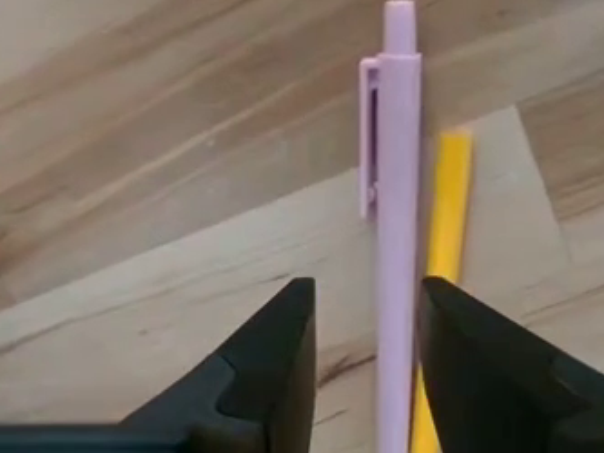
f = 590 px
> Please say distance from gripper finger tip until the yellow-orange pencil at [448, 214]. Give it in inches.
1.5 inches
> How far must the end effector move forward until its tips are level with the pale pink pen at [396, 238] (inches)?
1.4 inches
> For alignment with the pale pink pen at [396, 238], what lateral step should the arm take (inches)?
Right 0.3 inches
